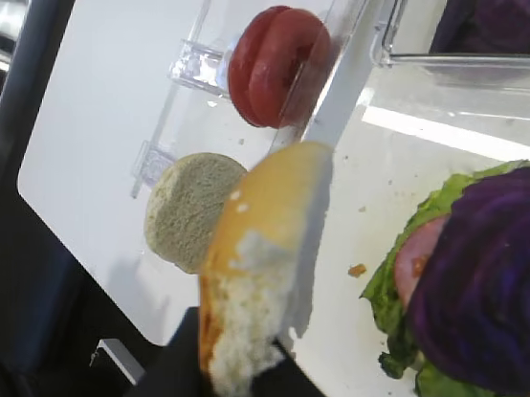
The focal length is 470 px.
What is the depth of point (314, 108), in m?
0.30
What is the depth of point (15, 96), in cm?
69.4
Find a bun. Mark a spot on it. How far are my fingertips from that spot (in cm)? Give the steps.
Where the fingertips would meet: pixel (225, 344), depth ≈ 11.9 cm
Bun: pixel (188, 196), depth ≈ 31.0 cm
Forward = object depth − fingertip depth = 31.0 − 11.9 = 19.1 cm
Right of the fingertips ≈ -2.5 cm
Down from the fingertips ≈ -4.5 cm
Straight-line distance = √(forward² + right² + down²) = √(19.1² + (-2.5)² + (-4.5)²) = 19.8 cm
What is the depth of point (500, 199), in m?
0.20
